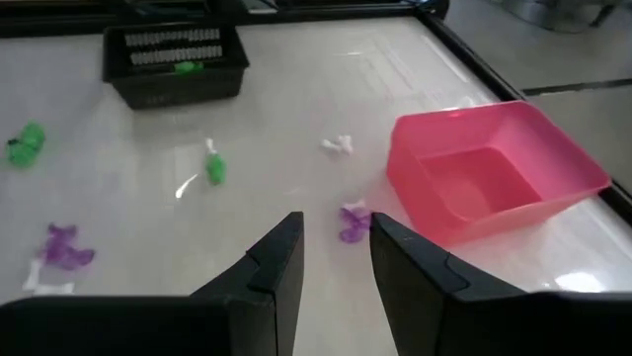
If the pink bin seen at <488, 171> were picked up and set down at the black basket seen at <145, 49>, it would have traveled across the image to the left.
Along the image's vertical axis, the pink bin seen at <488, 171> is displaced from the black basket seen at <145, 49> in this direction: down.
